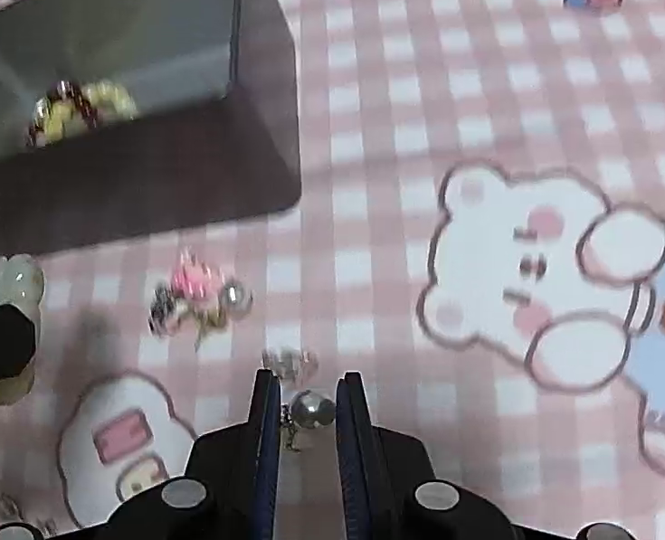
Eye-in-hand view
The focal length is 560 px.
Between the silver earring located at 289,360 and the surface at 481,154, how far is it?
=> 99 millimetres
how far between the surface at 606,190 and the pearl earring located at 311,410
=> 124 millimetres
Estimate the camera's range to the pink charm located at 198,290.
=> 193 millimetres
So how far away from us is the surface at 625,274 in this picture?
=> 165 millimetres
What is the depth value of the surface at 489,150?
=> 193 millimetres
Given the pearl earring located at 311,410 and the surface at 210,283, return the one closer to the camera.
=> the pearl earring located at 311,410
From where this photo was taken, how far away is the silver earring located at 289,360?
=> 180 millimetres
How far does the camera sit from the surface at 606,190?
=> 177 millimetres
